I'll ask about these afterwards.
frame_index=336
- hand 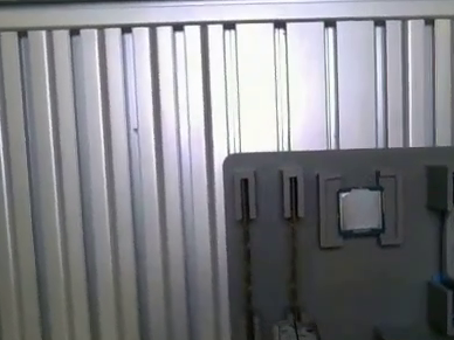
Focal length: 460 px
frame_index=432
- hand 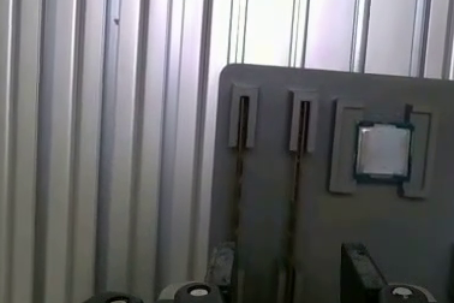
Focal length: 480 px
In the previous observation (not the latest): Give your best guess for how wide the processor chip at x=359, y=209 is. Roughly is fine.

about 3 centimeters

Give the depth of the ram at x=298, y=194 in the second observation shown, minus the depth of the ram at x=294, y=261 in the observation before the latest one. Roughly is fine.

-6 centimeters

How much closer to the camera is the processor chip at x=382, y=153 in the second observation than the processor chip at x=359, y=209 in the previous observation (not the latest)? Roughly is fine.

6 centimeters

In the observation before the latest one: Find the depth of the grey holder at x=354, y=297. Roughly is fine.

about 37 centimeters

